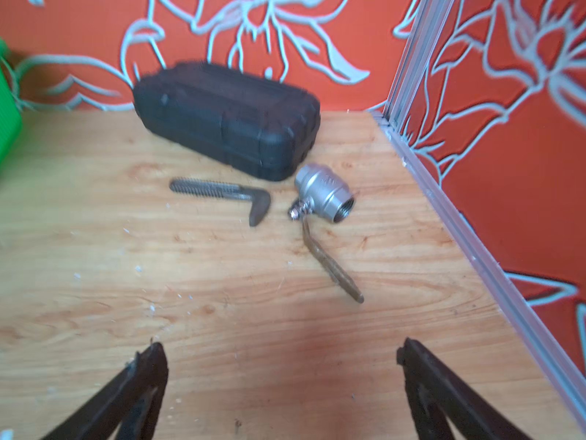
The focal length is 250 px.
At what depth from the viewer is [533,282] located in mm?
285

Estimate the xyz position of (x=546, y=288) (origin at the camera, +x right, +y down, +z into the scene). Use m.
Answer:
(0.269, 0.067, 0.272)

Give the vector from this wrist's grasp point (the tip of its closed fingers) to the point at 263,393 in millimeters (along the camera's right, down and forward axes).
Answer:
(-17, 66, 79)

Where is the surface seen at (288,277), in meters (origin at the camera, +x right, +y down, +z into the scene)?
(-0.005, 0.050, 0.232)

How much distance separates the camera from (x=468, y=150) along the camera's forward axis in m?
0.358

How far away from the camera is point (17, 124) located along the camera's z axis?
1.058 feet

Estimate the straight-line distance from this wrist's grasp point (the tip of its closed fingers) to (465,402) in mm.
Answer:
57

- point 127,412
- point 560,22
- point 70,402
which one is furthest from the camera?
point 560,22

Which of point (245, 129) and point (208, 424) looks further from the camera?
point (245, 129)

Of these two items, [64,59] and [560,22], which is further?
[64,59]

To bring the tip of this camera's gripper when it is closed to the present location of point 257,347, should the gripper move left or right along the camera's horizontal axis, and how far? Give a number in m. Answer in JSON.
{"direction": "left", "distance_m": 0.023}

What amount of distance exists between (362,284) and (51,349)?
0.825 feet

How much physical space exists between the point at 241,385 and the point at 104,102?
490 mm

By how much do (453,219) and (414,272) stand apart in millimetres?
149

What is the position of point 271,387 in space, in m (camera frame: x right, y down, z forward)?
(-0.016, 0.111, 0.178)

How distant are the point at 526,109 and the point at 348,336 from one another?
12.11 inches

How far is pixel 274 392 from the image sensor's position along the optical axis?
0.176 metres

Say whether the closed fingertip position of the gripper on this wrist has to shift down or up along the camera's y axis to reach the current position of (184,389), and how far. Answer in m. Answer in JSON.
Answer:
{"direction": "down", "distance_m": 0.062}

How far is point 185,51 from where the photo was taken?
0.386 m

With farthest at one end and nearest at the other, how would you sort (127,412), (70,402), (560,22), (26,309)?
1. (560,22)
2. (26,309)
3. (70,402)
4. (127,412)

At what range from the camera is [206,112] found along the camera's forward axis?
0.285m

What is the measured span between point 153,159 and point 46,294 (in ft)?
0.604

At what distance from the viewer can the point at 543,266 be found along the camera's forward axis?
0.904ft

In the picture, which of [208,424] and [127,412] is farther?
[208,424]

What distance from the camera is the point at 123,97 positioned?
1.373 feet

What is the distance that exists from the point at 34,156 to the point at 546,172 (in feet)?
1.991

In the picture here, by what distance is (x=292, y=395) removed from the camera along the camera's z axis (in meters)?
0.176
